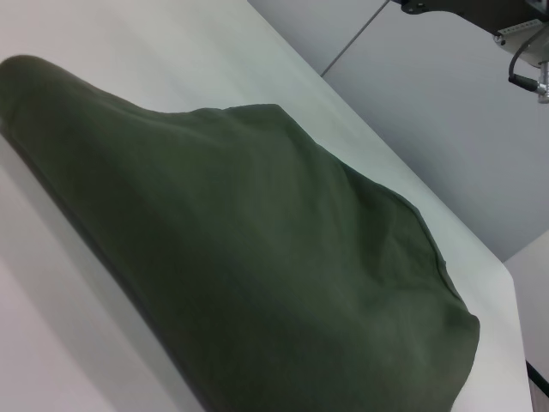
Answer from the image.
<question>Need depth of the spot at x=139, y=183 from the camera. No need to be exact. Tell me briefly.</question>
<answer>Estimated at 0.21 meters.</answer>
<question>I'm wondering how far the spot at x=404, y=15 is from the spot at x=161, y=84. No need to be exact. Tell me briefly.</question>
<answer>approx 0.49 meters</answer>
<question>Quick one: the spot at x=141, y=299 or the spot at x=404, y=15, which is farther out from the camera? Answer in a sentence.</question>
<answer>My answer is the spot at x=404, y=15.</answer>
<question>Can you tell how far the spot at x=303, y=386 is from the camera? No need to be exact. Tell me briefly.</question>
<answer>Depth: 0.18 meters.</answer>
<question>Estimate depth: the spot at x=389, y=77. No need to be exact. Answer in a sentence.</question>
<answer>The camera is 0.77 meters from the spot at x=389, y=77.</answer>
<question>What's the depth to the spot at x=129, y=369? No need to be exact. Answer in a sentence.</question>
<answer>It's about 0.19 meters away.</answer>
